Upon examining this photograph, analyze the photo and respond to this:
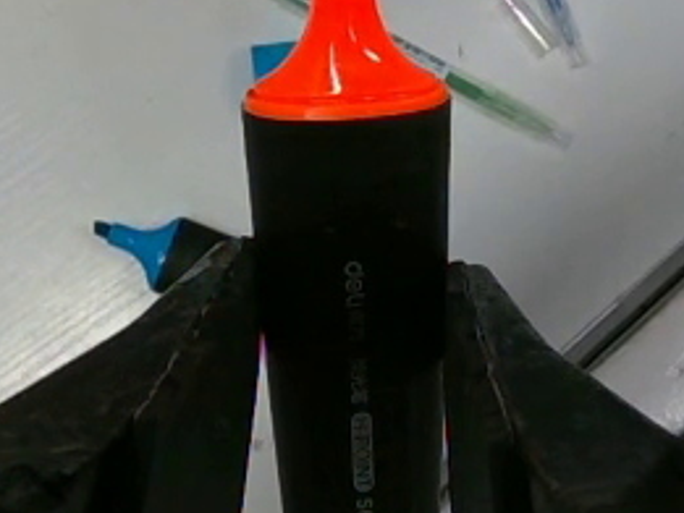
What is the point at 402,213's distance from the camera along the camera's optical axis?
131 mm

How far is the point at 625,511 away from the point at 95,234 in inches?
13.68

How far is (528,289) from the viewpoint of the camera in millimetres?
380

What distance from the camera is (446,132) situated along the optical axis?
133 mm

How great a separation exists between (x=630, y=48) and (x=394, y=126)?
29.4 centimetres

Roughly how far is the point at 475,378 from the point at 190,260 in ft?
0.865

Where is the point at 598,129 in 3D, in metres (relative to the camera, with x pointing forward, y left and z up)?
(0.388, -0.099, 0.049)

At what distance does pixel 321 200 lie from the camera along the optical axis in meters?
0.129

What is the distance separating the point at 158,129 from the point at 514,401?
300 millimetres

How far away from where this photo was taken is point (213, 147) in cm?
37.3

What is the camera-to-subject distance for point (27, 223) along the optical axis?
1.198 feet

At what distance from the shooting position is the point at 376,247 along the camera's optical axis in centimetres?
13.2

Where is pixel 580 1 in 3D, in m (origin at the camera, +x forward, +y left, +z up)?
(0.391, -0.093, 0.100)

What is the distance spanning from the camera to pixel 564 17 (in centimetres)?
39.0

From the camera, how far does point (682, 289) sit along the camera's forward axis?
382 millimetres

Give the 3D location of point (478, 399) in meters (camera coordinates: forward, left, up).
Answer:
(0.095, -0.012, -0.013)

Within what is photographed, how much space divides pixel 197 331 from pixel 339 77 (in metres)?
0.038

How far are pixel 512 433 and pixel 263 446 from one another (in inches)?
0.79
